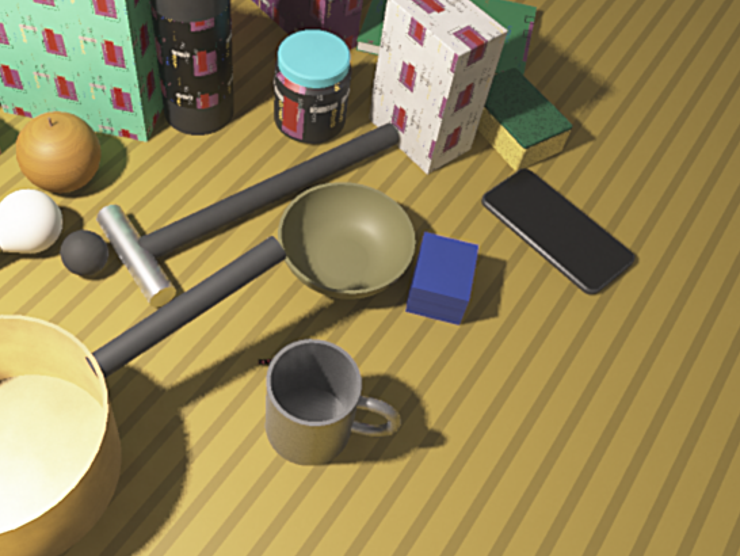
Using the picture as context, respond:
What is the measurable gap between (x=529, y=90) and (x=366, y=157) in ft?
0.63

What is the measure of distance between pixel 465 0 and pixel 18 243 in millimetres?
470

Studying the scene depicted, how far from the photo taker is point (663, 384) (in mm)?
763

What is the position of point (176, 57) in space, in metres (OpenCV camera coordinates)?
(-0.185, -0.211, 0.776)

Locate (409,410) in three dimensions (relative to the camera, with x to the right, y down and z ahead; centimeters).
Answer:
(3.4, 11.4, 71.9)

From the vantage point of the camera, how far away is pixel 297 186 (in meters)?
0.82

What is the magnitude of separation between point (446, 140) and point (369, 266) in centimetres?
15.8

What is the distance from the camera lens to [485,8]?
39.67 inches

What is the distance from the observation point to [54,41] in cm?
75.5

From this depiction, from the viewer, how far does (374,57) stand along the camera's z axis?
960 millimetres

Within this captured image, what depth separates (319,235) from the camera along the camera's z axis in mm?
804

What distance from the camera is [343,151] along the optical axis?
84.1 cm

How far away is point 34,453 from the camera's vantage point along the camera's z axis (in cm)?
65.3

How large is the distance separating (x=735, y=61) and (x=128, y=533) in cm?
86.5
